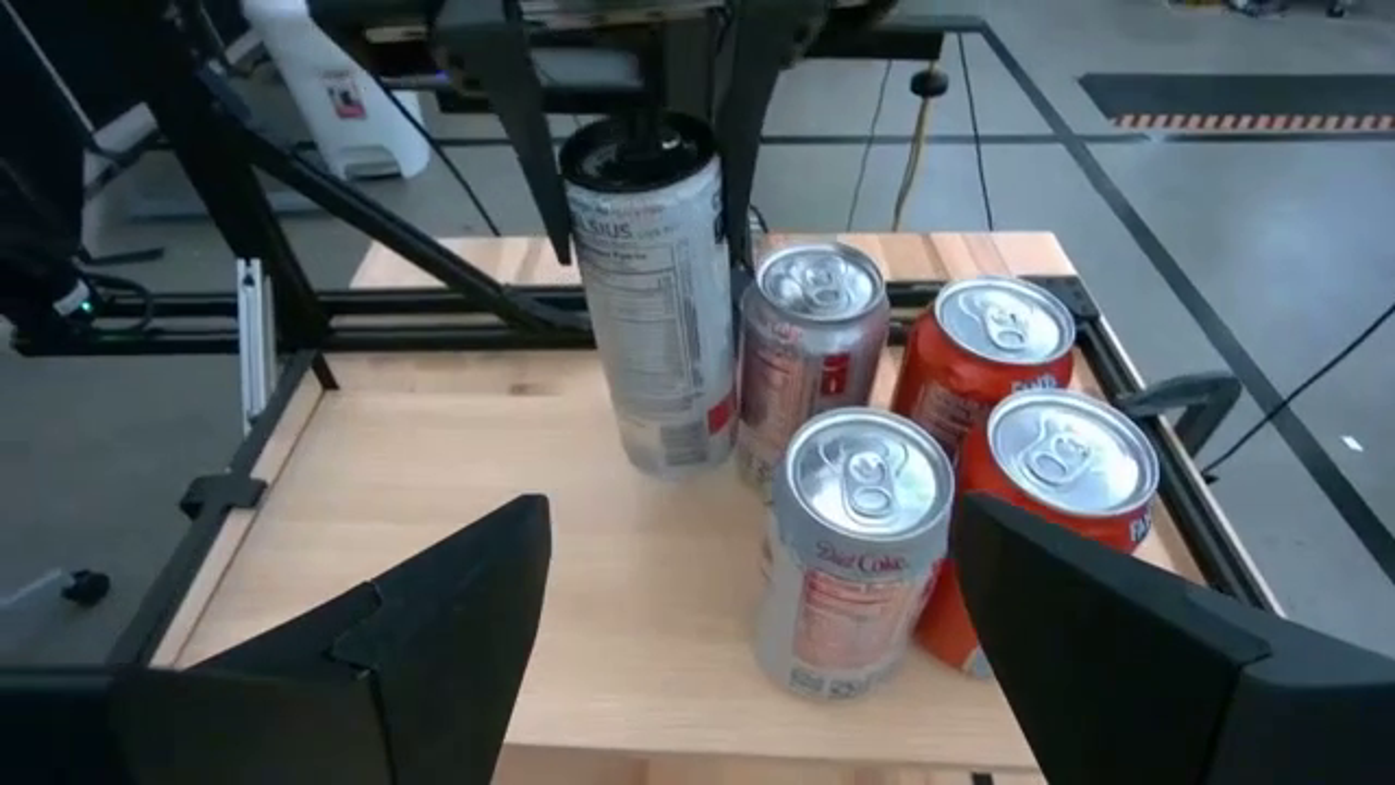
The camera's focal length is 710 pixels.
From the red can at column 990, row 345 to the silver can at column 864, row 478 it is 9.1 cm.
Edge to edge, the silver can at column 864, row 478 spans 5.7 cm.
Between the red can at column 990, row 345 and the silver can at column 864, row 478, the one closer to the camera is the silver can.
